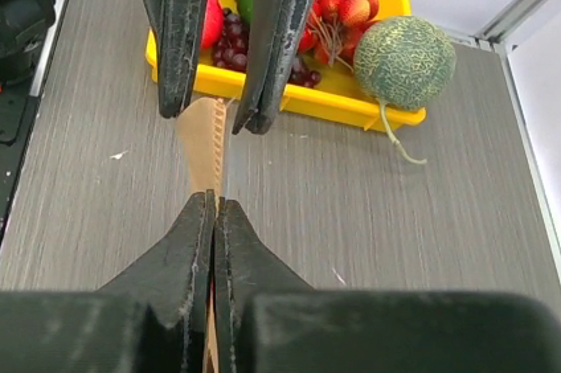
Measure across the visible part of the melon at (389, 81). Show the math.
Physical size ≈ 10.1 cm
Edges: (353, 69), (435, 96)
Apparent size = √((435 − 353)² + (96 − 69)²) = 86 px
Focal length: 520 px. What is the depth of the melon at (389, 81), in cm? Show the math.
Depth = focal length × physical size / apparent size = 520 × 10.1 / 86 = 61.1 cm
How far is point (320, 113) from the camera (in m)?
0.69
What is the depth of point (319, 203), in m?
0.65
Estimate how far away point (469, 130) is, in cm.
77.9
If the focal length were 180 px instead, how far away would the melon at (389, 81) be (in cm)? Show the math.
Depth = focal length × physical size / apparent size = 180 × 10.1 / 86 = 21.1 cm
